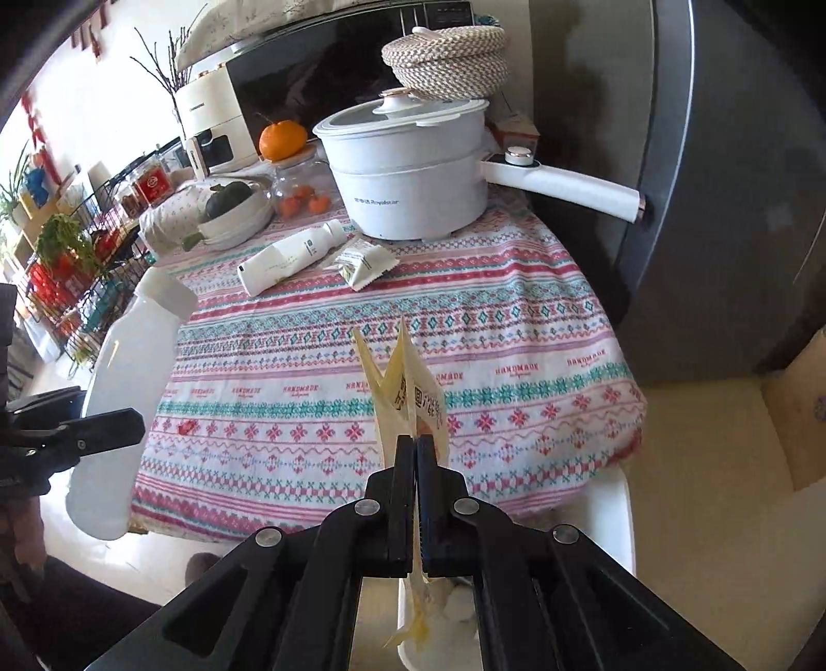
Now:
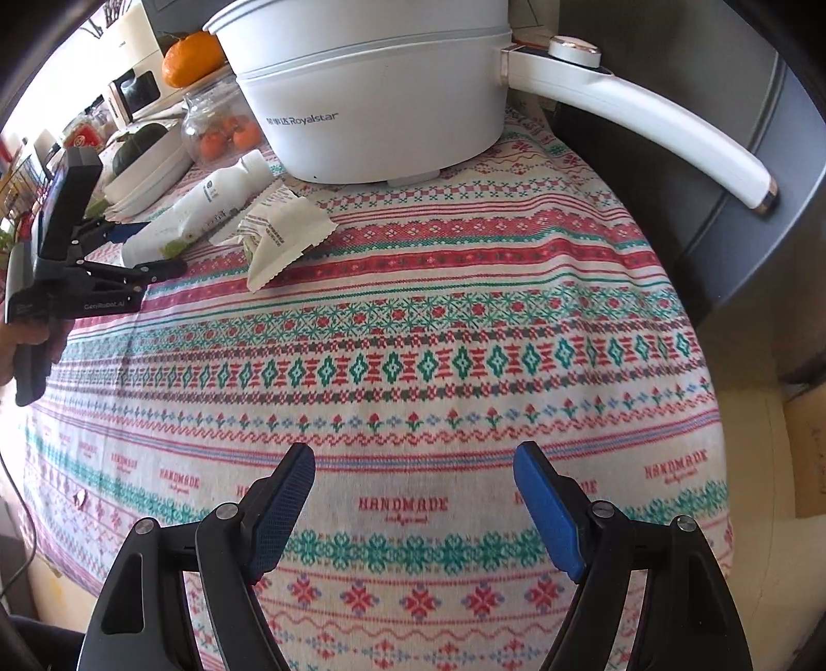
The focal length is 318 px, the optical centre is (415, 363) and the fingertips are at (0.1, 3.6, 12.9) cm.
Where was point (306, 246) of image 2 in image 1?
[383, 270]
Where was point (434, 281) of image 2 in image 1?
[450, 287]
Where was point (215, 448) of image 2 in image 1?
[331, 367]
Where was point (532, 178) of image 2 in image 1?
[503, 233]
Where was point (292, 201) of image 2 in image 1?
[372, 247]
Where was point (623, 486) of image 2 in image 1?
[554, 368]
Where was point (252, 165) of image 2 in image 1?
[333, 227]
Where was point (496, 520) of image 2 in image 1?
[487, 381]
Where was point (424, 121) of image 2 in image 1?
[441, 206]
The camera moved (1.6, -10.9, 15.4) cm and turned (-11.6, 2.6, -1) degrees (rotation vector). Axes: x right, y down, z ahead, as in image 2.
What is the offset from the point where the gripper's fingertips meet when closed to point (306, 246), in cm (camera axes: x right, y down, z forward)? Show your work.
In image 1: (383, 270)
Lens distortion: too large to triangulate
Depth by eye ≈ 17.5 cm
Right of the camera ≈ -6.6 cm
Down from the camera ≈ -7.0 cm
From the fingertips = (right, down, depth) - fingertips = (-6.6, -7.0, 17.5) - (0.1, 3.6, 12.9) = (-6.7, -10.6, 4.6) cm
Is that point where the fingertips would close? no
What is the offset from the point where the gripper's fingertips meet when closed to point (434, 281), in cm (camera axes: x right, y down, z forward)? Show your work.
In image 1: (450, 287)
Lens distortion: small
Without the rotation = (450, 287) rotated by (11.6, -2.6, 1) degrees = (439, 215)
Parallax in y = 215 - 281 = -66 px
Pixels from centre = 215 - 363 = -148 px
Depth = (focal length * move down - pixels from centre * move ahead) / parallax = (318 * (-10.9) - (-148) * 15.4) / (-66) = (-3466.2 - (-2279.2)) / (-66) = -1187 / (-66) = 18.0 cm
Right of the camera = (x - centre x) * depth / focal length = (434 - 415) * 18.0 / 318 = 1.1 cm
Down from the camera = (y - centre y) * depth / focal length = (281 - 363) * 18.0 / 318 = -4.6 cm
From the fingertips = (right, down, depth) - fingertips = (1.1, -4.6, 18.0) - (0.1, 3.6, 12.9) = (1.0, -8.2, 5.1) cm
Is that point where the fingertips would close? no
